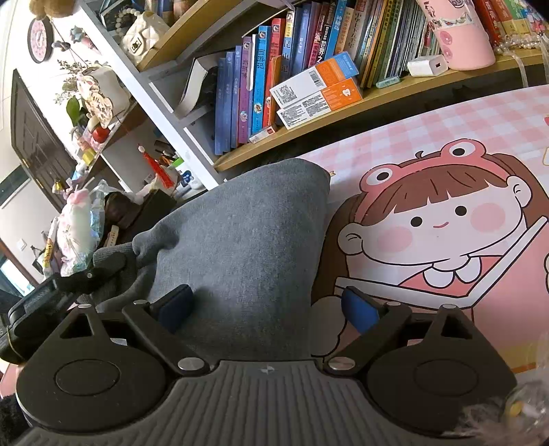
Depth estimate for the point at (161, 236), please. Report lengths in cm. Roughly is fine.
about 21 cm
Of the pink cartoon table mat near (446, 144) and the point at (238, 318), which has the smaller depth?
the point at (238, 318)
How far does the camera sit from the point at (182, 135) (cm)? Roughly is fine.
about 48 cm
